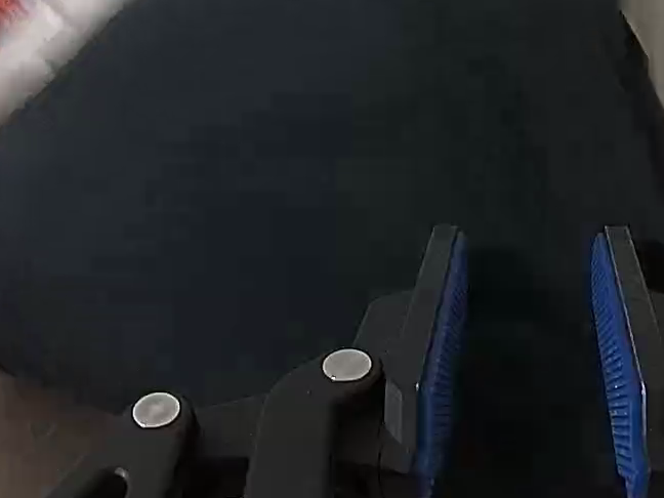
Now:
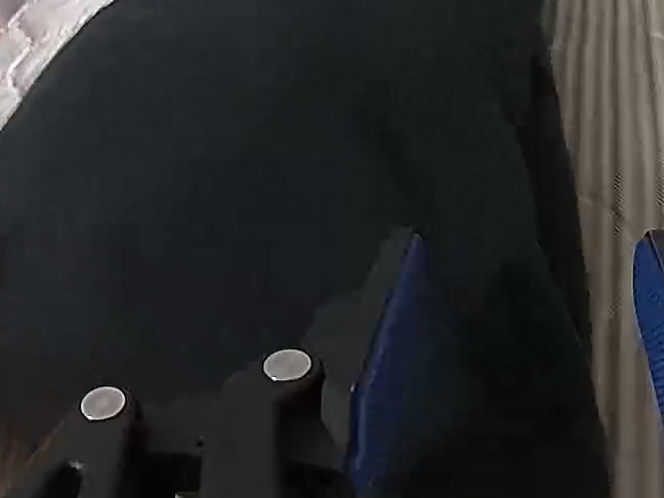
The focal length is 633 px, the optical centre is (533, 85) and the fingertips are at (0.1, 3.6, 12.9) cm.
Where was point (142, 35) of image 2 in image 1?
[182, 15]
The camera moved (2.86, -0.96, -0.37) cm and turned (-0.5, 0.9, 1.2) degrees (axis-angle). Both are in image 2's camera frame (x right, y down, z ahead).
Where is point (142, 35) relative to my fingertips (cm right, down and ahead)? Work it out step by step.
Match in image 1: (182, 15)
Lens distortion: too large to triangulate
Estimated depth ≈ 24.2 cm
Right of the camera ≈ -17.4 cm
Down from the camera ≈ -2.2 cm
Offset = (right, down, depth) - fingertips = (-17.4, -2.2, 24.2) - (0.1, 3.6, 12.9) = (-17.5, -5.8, 11.3) cm
Between the fingers? no
